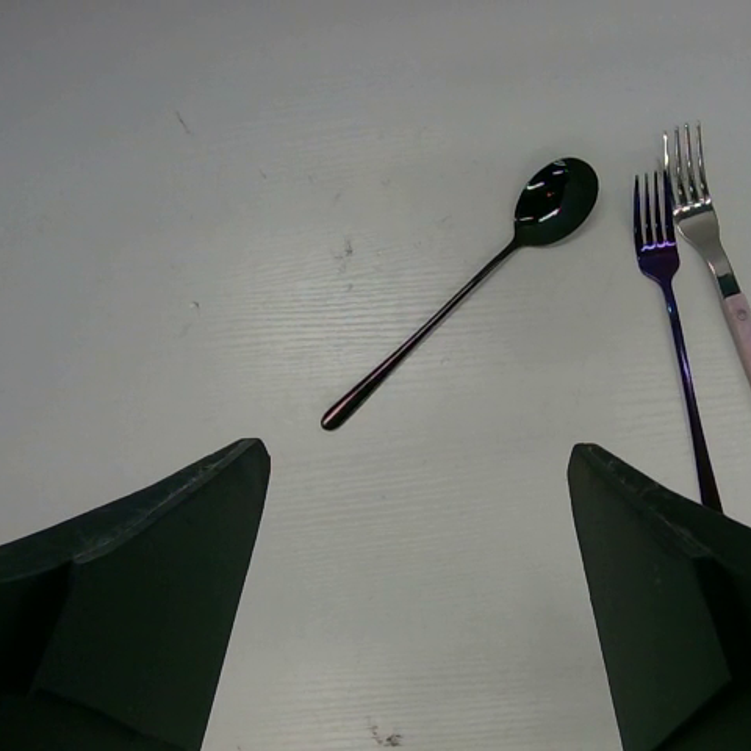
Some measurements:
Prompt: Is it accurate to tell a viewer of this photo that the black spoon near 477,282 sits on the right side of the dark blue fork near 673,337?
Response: no

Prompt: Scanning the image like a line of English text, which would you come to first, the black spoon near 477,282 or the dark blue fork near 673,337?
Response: the black spoon

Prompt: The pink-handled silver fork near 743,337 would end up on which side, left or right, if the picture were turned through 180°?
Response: left

